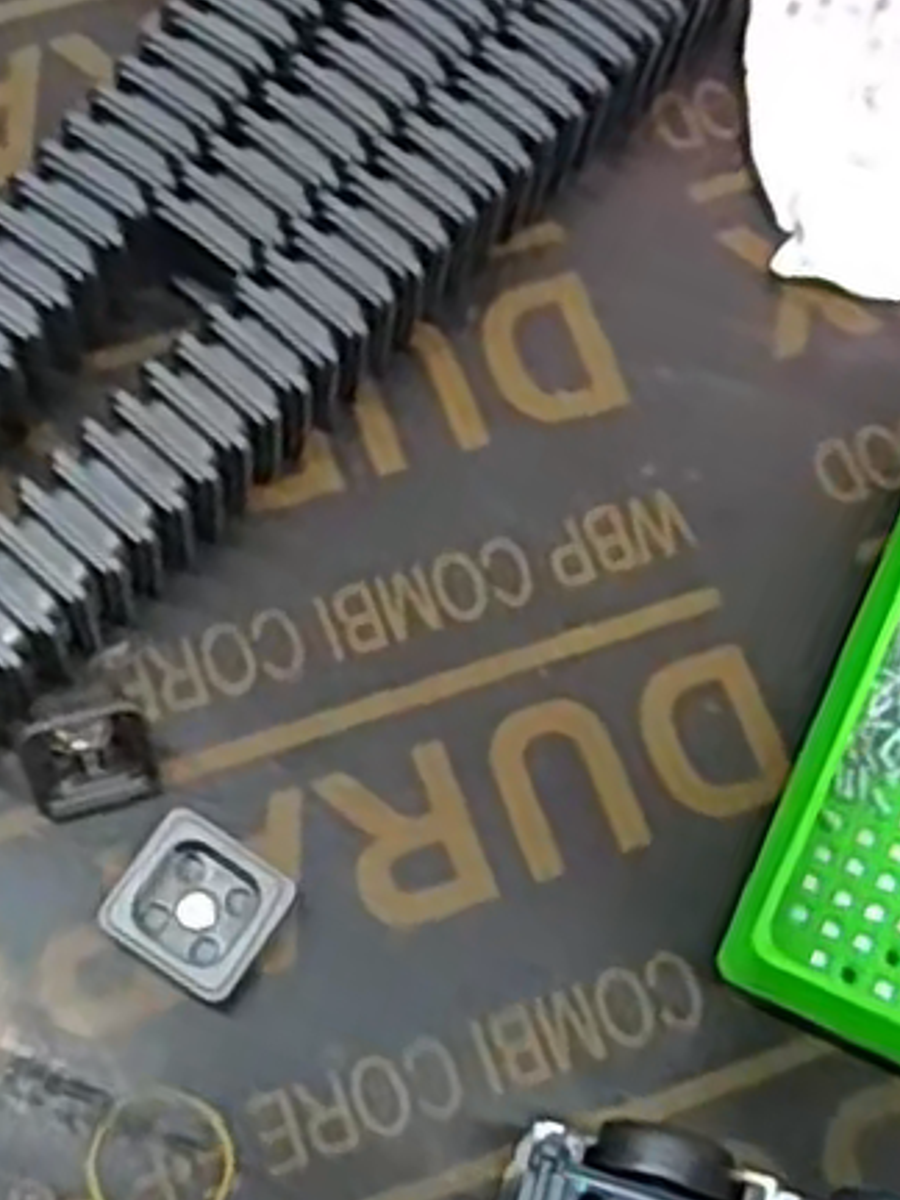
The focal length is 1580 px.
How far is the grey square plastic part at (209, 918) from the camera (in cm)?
32.1
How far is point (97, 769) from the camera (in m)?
0.32
